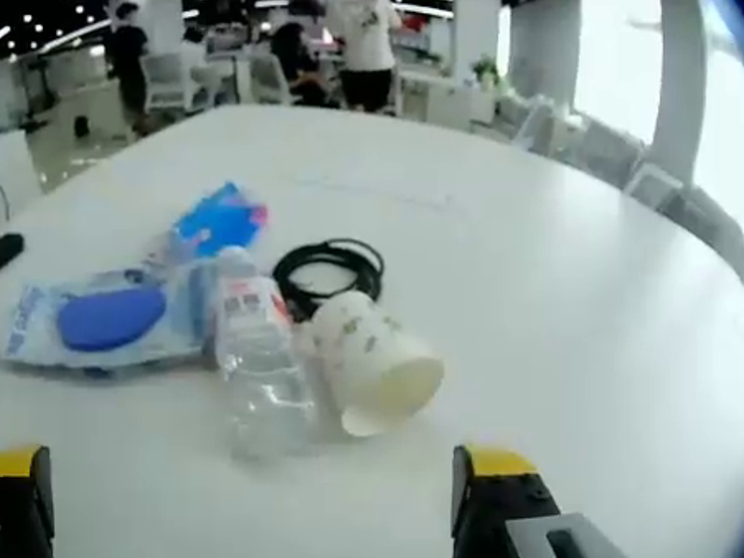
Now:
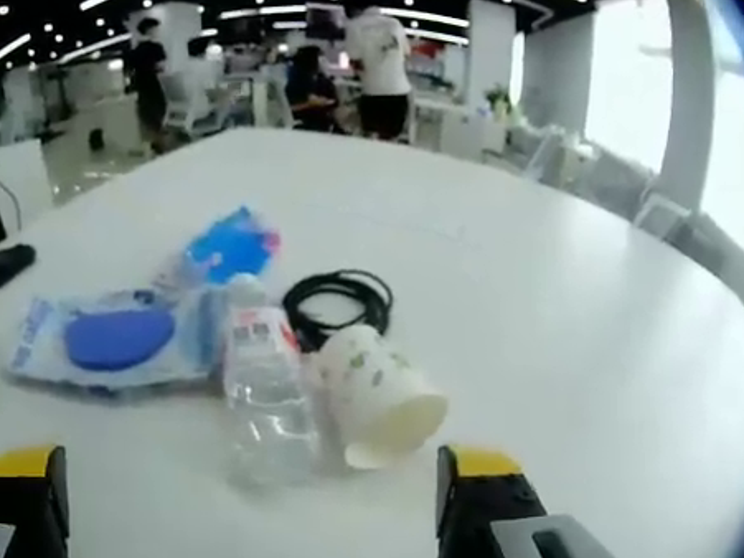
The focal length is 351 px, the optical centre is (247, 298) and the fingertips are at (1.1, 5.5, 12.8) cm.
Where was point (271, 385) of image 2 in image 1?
[264, 355]
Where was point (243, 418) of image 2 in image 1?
[237, 389]
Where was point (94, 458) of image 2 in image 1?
[89, 439]
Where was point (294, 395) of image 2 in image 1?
[287, 364]
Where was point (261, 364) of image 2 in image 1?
[252, 334]
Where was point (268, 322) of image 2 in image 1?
[258, 293]
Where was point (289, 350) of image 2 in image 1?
[281, 320]
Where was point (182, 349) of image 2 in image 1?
[174, 325]
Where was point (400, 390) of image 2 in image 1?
[393, 354]
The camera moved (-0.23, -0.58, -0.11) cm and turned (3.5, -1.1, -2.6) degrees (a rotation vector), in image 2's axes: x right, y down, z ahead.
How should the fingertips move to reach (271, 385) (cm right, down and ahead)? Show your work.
Match in image 1: (264, 355)
Lens distortion: small
Without the rotation = (264, 355) rotated by (-3.5, 1.1, 2.6) degrees = (268, 378)
Parallax in y = 378 - 385 = -7 px, too small to triangulate
Depth by eye ~ 20.5 cm
Right of the camera = (x - centre x) * depth / focal length = (271 - 247) * 20.5 / 351 = 1.4 cm
Down from the camera = (y - centre y) * depth / focal length = (385 - 298) * 20.5 / 351 = 5.1 cm
Offset = (right, down, depth) - fingertips = (1.4, 5.1, 20.5) - (1.1, 5.5, 12.8) = (0.3, -0.4, 7.7) cm
Would closing now pinch that exact spot? no
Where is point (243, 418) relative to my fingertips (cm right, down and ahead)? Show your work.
Match in image 1: (237, 389)
Lens distortion: small
Without the rotation = (237, 389) rotated by (-3.5, 1.1, 2.6) degrees = (239, 412)
Parallax in y = 412 - 418 = -6 px, too small to triangulate
Depth by eye ~ 20.3 cm
Right of the camera ~ -0.3 cm
Down from the camera ~ 7.2 cm
Offset = (right, down, depth) - fingertips = (-0.3, 7.2, 20.3) - (1.1, 5.5, 12.8) = (-1.4, 1.7, 7.5) cm
Would closing now pinch that exact spot? no
